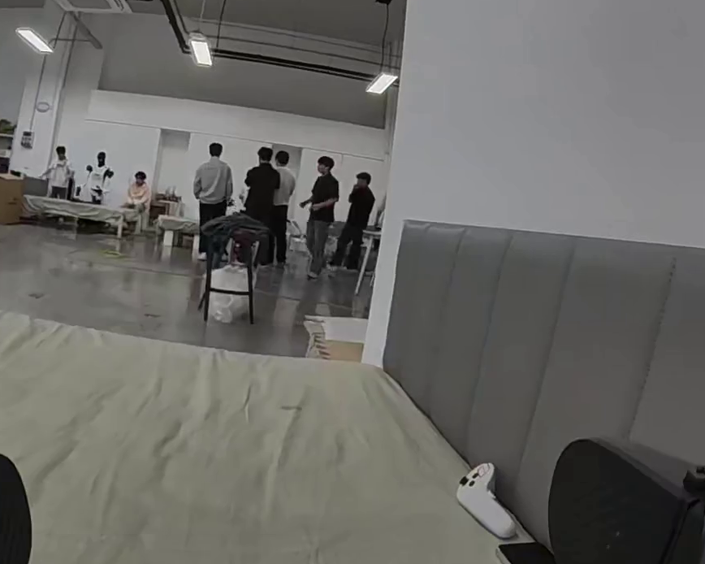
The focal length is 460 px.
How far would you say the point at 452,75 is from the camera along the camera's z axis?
1082mm

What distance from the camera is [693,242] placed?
0.386m

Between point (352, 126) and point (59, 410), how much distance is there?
769.6 cm

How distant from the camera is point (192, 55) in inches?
272.74

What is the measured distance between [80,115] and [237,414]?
7933 millimetres

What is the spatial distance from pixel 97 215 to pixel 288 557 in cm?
757.3

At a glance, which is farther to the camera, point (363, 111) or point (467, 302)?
point (363, 111)

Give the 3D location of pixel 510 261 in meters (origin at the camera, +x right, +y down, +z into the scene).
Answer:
(0.239, -0.027, 0.676)

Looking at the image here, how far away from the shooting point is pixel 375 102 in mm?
7989

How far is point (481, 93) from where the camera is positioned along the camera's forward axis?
0.916m

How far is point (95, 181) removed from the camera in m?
6.692

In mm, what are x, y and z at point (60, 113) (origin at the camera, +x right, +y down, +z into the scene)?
(-5009, -2835, 6487)

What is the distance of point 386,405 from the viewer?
0.931 metres

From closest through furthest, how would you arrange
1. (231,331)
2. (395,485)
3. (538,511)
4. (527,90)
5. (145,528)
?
(145,528) < (538,511) < (395,485) < (527,90) < (231,331)

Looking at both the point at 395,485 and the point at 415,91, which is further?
the point at 415,91

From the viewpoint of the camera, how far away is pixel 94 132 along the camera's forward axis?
262.99 inches

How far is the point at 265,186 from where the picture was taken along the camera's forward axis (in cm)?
634.3

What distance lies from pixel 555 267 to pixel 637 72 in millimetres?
270

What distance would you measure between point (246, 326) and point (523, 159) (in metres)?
2.808

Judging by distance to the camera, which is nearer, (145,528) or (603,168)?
(145,528)

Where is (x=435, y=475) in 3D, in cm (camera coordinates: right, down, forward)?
(13.2, 29.6, 67.2)

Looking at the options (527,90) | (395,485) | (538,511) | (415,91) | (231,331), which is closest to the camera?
(538,511)

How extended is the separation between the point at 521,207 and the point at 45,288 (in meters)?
3.601
